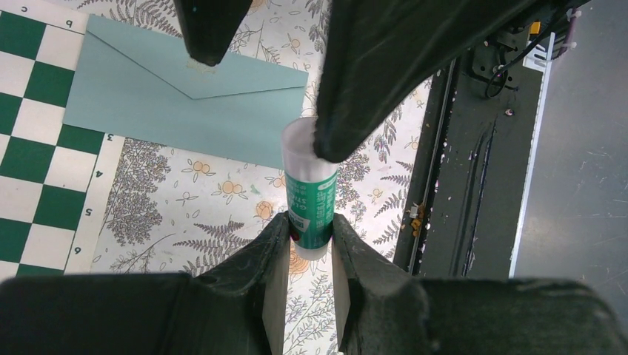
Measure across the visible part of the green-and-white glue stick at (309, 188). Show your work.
Real size ≈ 1.8 cm
Opposite edges: (287, 191), (335, 185)
Size in pixels = √((335 − 287)² + (191 − 185)²) = 48 px
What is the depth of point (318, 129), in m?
0.079
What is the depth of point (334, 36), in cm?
6.2
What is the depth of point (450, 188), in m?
0.378
